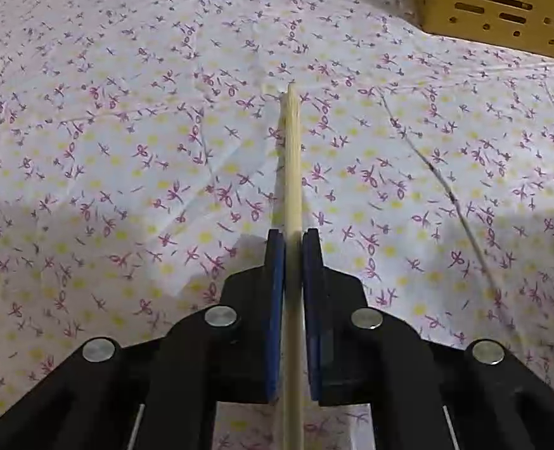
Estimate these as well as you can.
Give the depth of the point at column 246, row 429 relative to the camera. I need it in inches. It's 4.4 inches away.
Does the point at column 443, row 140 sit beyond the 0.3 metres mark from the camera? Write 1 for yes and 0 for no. 0
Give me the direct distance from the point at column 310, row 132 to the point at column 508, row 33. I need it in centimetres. roughly 14.5 centimetres
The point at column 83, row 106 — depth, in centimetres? Depth: 16.2 centimetres.
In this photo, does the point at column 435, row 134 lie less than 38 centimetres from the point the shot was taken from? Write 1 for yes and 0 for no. 1
